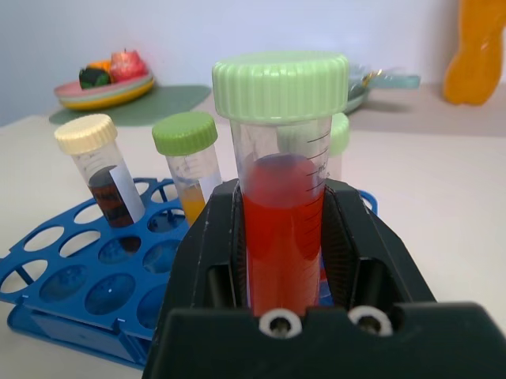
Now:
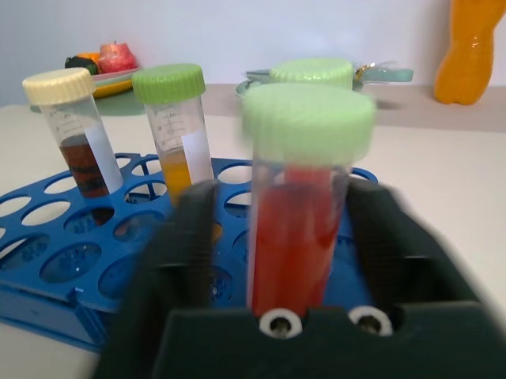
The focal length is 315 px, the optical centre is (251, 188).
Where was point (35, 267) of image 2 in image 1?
[77, 299]
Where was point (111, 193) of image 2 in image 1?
[135, 222]
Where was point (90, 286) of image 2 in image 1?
[130, 316]
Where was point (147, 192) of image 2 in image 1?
[167, 219]
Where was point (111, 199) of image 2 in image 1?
[136, 228]
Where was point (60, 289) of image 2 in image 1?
[105, 320]
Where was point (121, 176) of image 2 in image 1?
[142, 203]
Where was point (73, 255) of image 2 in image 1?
[110, 286]
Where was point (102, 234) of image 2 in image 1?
[133, 265]
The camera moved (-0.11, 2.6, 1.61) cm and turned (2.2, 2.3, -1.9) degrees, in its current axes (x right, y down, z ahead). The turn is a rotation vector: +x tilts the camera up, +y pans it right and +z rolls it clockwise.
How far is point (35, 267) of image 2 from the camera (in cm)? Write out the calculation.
In image 1: (77, 299)
Lens distortion: small
Without the rotation = (77, 299) rotated by (-2.2, -2.3, 1.9) degrees = (53, 309)
Shift in y = 309 - 267 = 42 px
Pixels from centre = 309 - 188 = 121 px
Depth = (focal length · move down - pixels from centre · move ahead) / shift = (315 · 2.6 - 121 · 1.61) / 42 = (819 - 194.81) / 42 = 624.19 / 42 = 14.9 cm
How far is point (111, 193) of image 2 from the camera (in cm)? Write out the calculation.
In image 1: (135, 222)
Lens distortion: small
Without the rotation = (135, 222) rotated by (-2.2, -2.3, 1.9) degrees = (119, 231)
Shift in y = 231 - 193 = 38 px
Pixels from centre = 231 - 188 = 43 px
Depth = (focal length · move down - pixels from centre · move ahead) / shift = (315 · 2.6 - 43 · 1.61) / 38 = (819 - 69.23) / 38 = 749.77 / 38 = 19.7 cm
